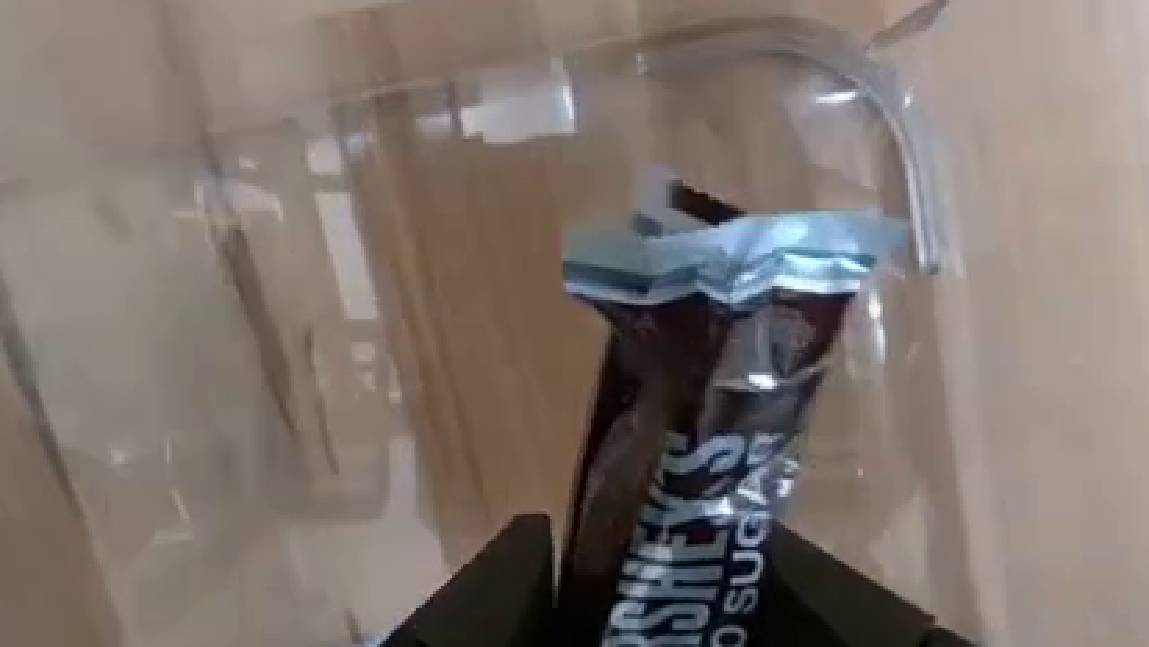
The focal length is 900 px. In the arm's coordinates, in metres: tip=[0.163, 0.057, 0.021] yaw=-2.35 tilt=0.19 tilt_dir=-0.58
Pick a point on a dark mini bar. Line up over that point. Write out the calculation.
Dark mini bar: pixel (675, 590)
Where the gripper would land: (654, 548)
Offset right in the picture: about 0.001 m
Offset up in the picture: about 0.006 m, after correcting for the viewing angle (in raw pixels, the point is below the landing spot)
Picture right, in the arm's axes = (cos(yaw), sin(yaw)) = (cos(-2.35), sin(-2.35)) = (-0.703, -0.711)
Picture up, in the arm's axes = (-sin(yaw), cos(yaw)) = (0.711, -0.703)
Move = offset right * picture right + offset up * picture up = 0.001 * (-0.703, -0.711) + 0.006 * (0.711, -0.703) = (0.004, -0.005) m
Target = tip + move = (0.163, 0.057) + (0.004, -0.005) = (0.167, 0.052) m
Length of the move = sqrt(0.004^2 + (-0.005)^2) = 0.006 m
Lined up before the move (within 0.02 m)? 0.006 < 0.02, so yes
